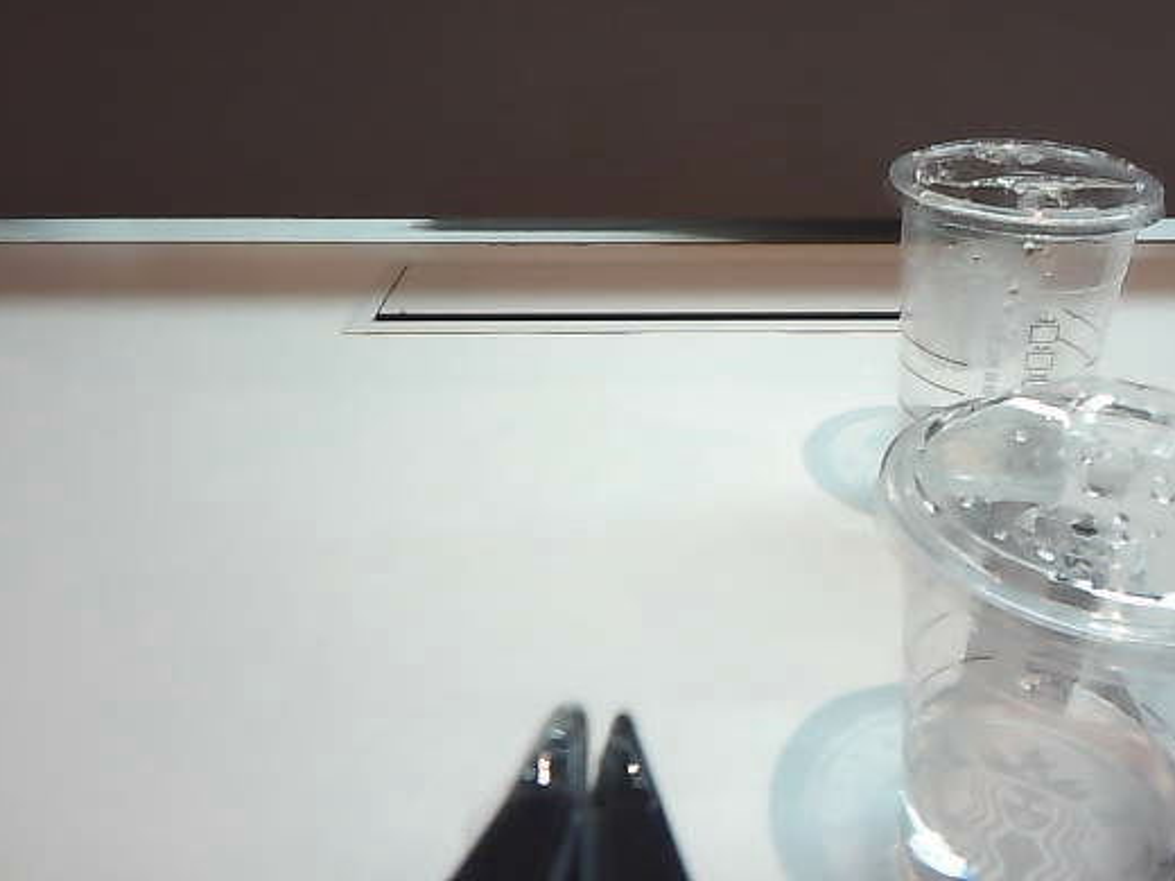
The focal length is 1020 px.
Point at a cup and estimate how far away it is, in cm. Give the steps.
Position in the image: (1022, 227)
Endpoints: (904, 279), (1125, 270)
Size in the image = sqrt((1125 - 904)**2 + (279 - 270)**2) = 221 px
Real size ~ 7.5 cm
Depth = focal length * real size / size in the image = 1020 * 7.5 / 221 = 34.6 cm
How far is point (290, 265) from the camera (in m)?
0.693
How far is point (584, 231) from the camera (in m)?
0.733
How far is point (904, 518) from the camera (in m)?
0.217
